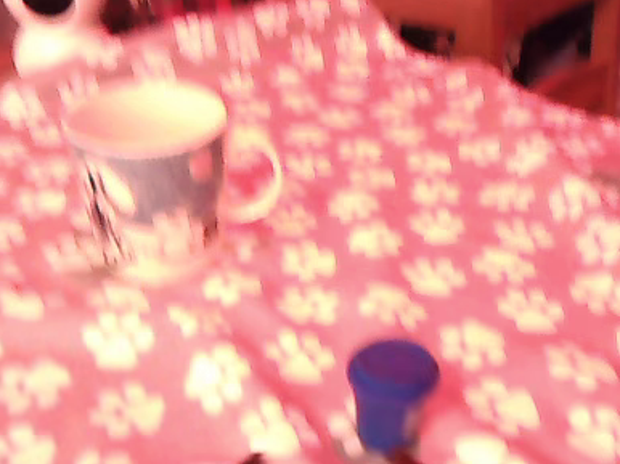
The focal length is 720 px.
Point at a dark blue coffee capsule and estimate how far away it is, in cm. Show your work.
Pixel: (394, 390)
Opposite edges: (387, 341), (406, 447)
Apparent size = sqrt((406 - 387)^2 + (447 - 341)^2) = 108 px
Real size ≈ 4.3 cm
Depth = focal length * real size / apparent size = 720 * 4.3 / 108 = 28.7 cm
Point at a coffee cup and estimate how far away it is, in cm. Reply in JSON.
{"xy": [151, 175], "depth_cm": 34.8}
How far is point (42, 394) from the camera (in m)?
0.325
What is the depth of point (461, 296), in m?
0.383
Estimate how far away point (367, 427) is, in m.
0.291
